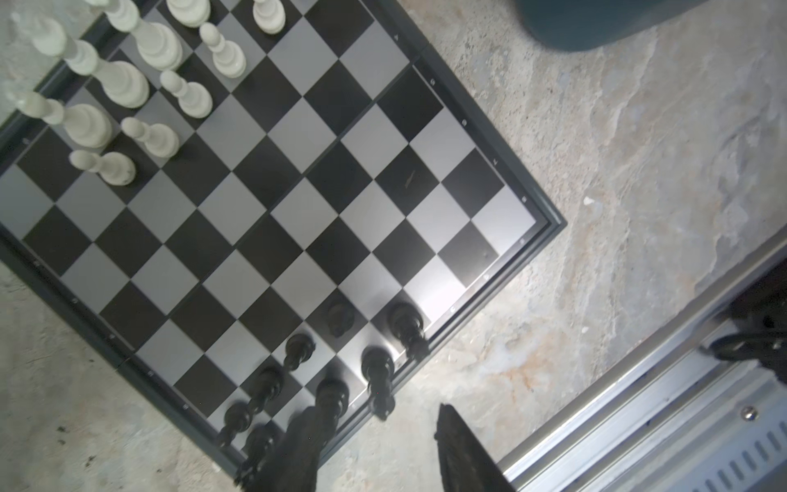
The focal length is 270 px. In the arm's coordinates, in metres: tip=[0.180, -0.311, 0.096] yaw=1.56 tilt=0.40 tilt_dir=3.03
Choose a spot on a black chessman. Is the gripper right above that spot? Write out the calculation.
Black chessman: pixel (375, 363)
Spot straight below the gripper: (372, 342)
Gap right in the image ≈ 0.002 m
Gap up in the image ≈ -0.008 m
Image right, in the arm's axes = (cos(yaw), sin(yaw)) = (cos(1.56), sin(1.56)) = (0.011, 1.000)
Image up, in the arm's axes = (-sin(yaw), cos(yaw)) = (-1.000, 0.011)
Move = gap right × image right + gap up × image up = 0.002 × (0.011, 1.000) + (-0.008) × (-1.000, 0.011) = (0.008, 0.002) m
Goal = tip + move = (0.180, -0.311) + (0.008, 0.002) = (0.188, -0.309) m
Distance to move = √(0.008² + 0.002²) = 0.008 m
Lined up (within 0.02 m)? 0.008 < 0.02, so yes
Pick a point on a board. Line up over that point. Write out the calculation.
Board: pixel (345, 185)
Spot straight below the gripper: (372, 342)
Gap right in the image ≈ -0.015 m
Gap up in the image ≈ 0.087 m
Image right, in the arm's axes = (cos(yaw), sin(yaw)) = (cos(1.56), sin(1.56)) = (0.011, 1.000)
Image up, in the arm's axes = (-sin(yaw), cos(yaw)) = (-1.000, 0.011)
Move = gap right × image right + gap up × image up = -0.015 × (0.011, 1.000) + 0.087 × (-1.000, 0.011) = (-0.087, -0.014) m
Goal = tip + move = (0.180, -0.311) + (-0.087, -0.014) = (0.093, -0.325) m
Distance to move = √((-0.087)² + (-0.014)²) = 0.088 m
Lined up to begin with (within 0.02 m)? 0.088 ≥ 0.02, so no
